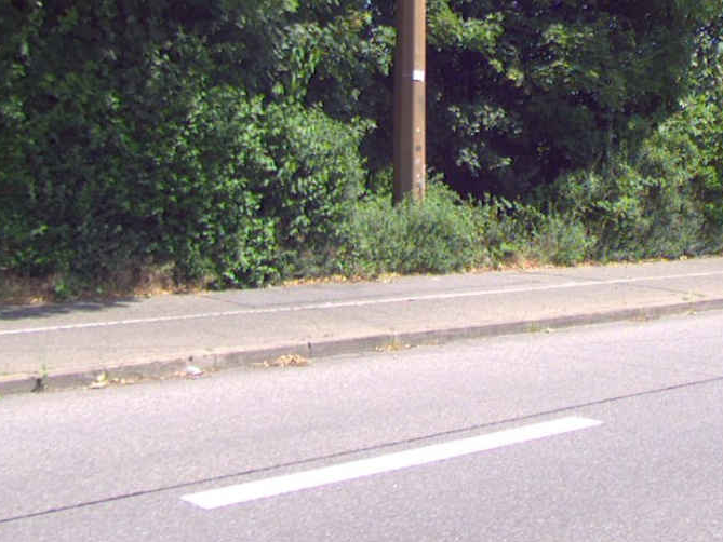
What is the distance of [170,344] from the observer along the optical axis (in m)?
9.36

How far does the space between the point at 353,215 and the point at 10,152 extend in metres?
4.99

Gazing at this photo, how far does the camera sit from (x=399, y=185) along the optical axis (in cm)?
1595

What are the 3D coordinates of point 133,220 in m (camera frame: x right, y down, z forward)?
(-2.71, -0.58, 12.83)

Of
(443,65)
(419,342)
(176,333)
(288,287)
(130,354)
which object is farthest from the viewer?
(443,65)

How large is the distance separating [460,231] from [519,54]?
633 cm

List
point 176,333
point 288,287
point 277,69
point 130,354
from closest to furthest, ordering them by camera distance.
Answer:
point 130,354
point 176,333
point 288,287
point 277,69

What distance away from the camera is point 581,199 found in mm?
18128

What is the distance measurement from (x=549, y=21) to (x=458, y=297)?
825 centimetres

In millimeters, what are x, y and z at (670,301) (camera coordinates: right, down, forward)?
(3835, 361, 13322)

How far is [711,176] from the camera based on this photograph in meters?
19.7

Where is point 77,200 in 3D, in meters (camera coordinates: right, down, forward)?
(-3.18, -0.78, 12.07)

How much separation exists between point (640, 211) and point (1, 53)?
11010 mm

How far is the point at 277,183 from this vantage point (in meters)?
13.8

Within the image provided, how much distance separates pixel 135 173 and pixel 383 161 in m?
7.24

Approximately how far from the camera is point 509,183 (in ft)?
61.9

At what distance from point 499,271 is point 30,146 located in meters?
7.09

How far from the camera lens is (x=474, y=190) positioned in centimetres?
2041

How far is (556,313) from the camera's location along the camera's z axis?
39.4 ft

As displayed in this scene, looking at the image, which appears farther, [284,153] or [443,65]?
[443,65]

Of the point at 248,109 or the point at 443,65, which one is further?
the point at 443,65

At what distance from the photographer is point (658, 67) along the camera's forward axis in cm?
1937

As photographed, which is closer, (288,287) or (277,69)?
(288,287)
